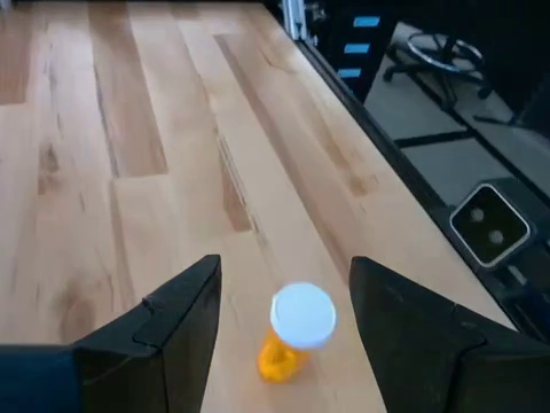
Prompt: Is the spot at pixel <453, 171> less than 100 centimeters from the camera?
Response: No.

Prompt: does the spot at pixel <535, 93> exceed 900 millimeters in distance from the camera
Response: Yes.

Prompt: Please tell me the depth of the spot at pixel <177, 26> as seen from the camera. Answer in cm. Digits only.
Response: 43.2

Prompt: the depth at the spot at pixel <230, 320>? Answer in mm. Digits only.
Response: 210

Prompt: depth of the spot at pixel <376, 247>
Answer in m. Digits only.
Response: 0.264

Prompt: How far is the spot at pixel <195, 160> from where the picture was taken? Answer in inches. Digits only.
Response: 11.4

